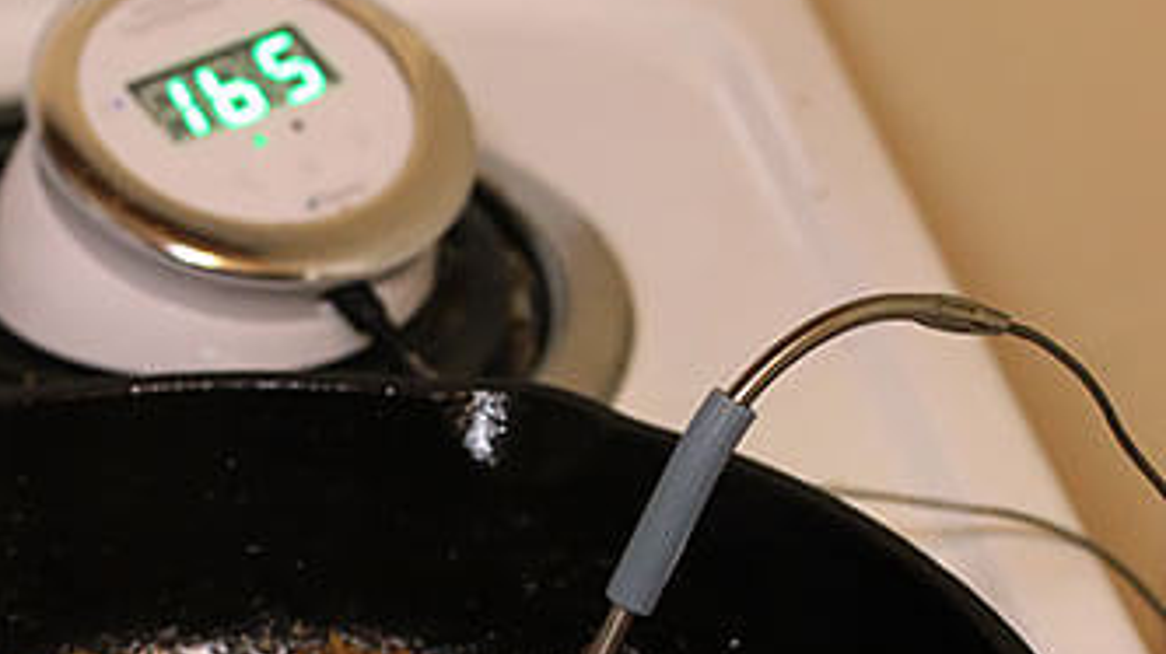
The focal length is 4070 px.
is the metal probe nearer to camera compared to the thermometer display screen yes
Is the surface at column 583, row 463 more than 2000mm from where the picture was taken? no
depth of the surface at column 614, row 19 It's roughly 994mm from the lens.
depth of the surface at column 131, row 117 About 871mm from the camera.
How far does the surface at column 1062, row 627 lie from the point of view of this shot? It's about 802mm away.
